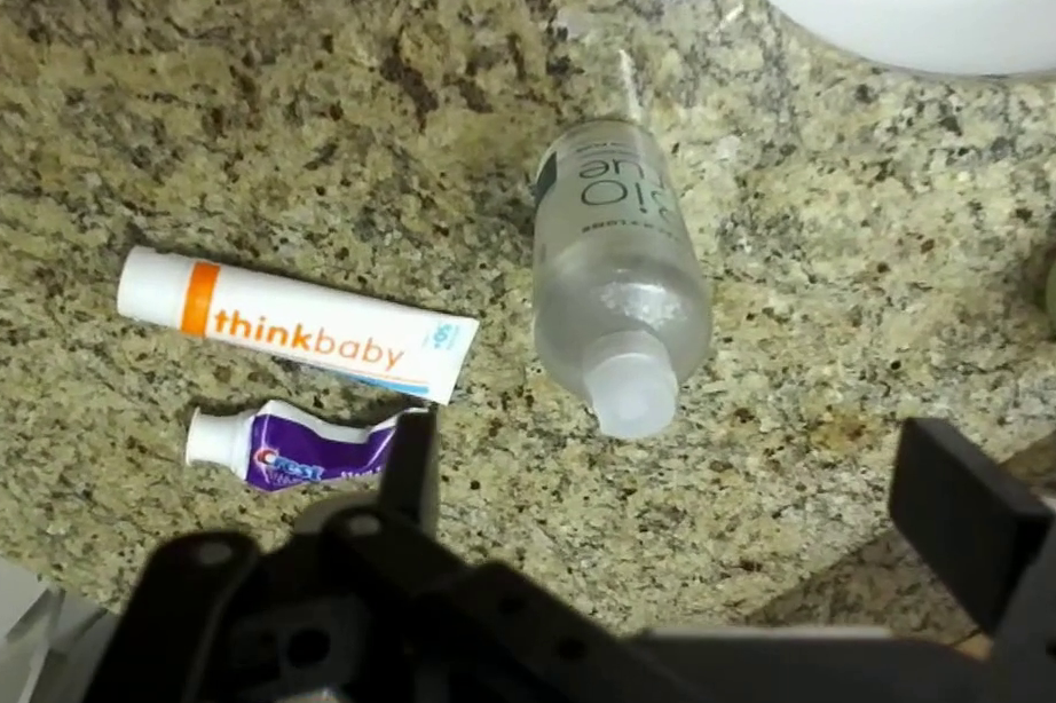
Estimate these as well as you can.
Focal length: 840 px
Tell me if the white thinkbaby tube is wider than 3 in. Yes or no? -> No
What is the length of the white thinkbaby tube at its widest or tallest, whichever is longer? Give it in inches. Digits only. -> 6.3
